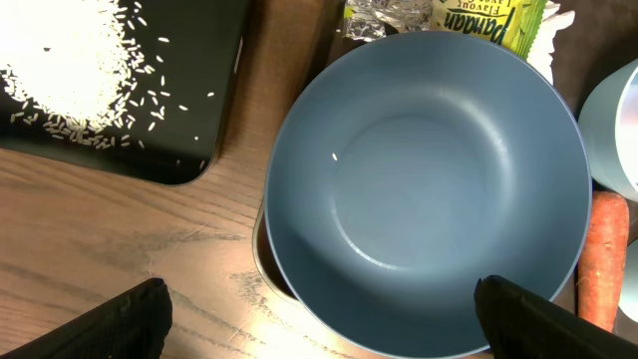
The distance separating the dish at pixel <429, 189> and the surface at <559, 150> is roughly 3.4 inches.
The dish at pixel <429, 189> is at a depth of 9.6 inches.
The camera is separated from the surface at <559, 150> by 8.1 inches.
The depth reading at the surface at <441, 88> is 9.0 inches.
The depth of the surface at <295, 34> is 9.3 inches.
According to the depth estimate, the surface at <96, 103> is 9.1 inches from the camera.
